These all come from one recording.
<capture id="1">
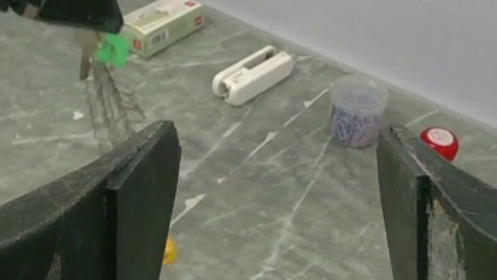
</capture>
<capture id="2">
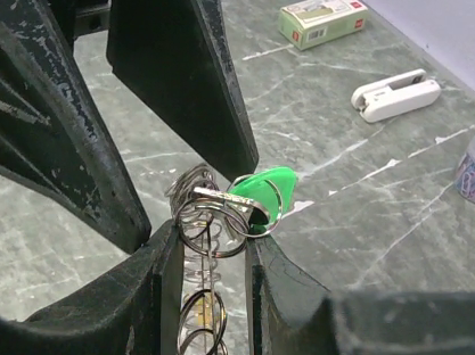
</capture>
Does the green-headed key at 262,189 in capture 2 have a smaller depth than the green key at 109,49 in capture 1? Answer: yes
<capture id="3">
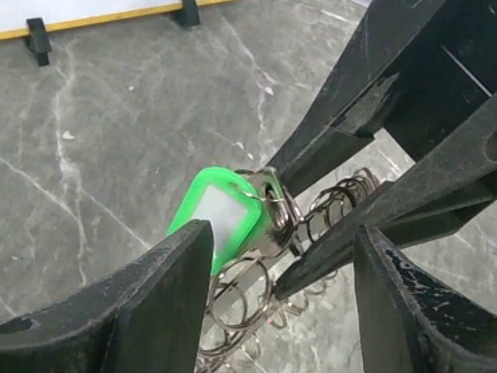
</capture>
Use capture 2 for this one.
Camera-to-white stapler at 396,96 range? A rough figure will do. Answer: around 20 inches
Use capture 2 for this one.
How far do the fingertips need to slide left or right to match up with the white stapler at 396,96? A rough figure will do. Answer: right: 7 inches
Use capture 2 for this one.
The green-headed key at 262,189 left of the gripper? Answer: no
